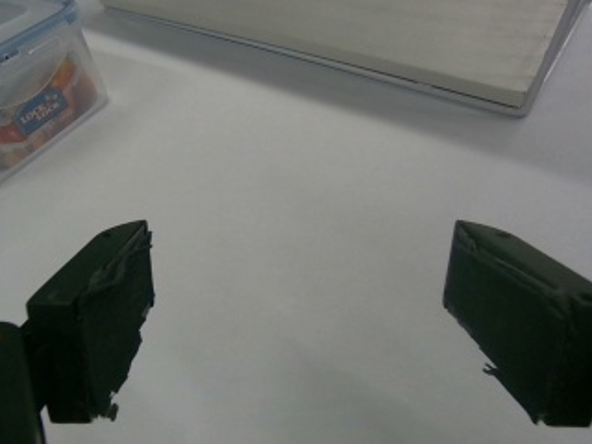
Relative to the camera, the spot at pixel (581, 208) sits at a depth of 20 centimetres.
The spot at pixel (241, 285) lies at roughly 18 centimetres from the camera.
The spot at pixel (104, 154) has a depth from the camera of 25 centimetres.
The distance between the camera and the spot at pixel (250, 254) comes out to 19 centimetres.
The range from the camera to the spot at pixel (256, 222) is 21 centimetres.
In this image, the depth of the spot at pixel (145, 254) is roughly 8 centimetres.
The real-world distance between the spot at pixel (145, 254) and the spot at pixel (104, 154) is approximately 19 centimetres.
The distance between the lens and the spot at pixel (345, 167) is 23 centimetres.
